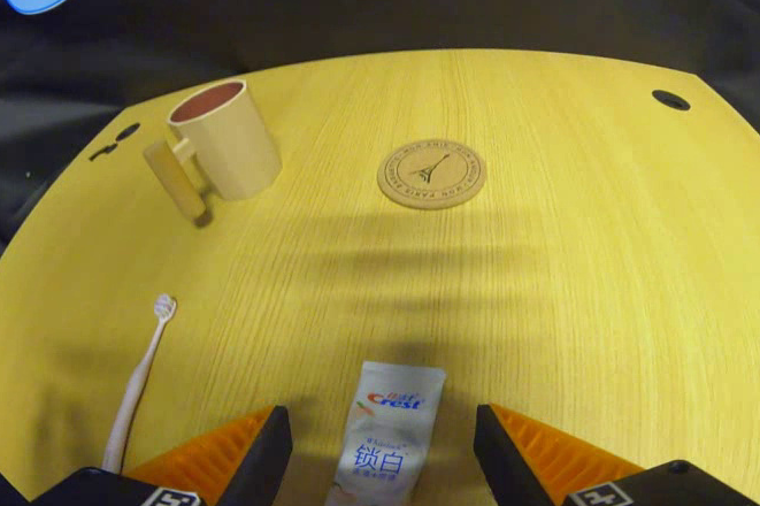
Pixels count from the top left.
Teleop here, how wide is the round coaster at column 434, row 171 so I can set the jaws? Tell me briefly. 9.0 cm
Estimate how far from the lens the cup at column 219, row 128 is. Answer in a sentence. Its depth is about 27.0 cm.
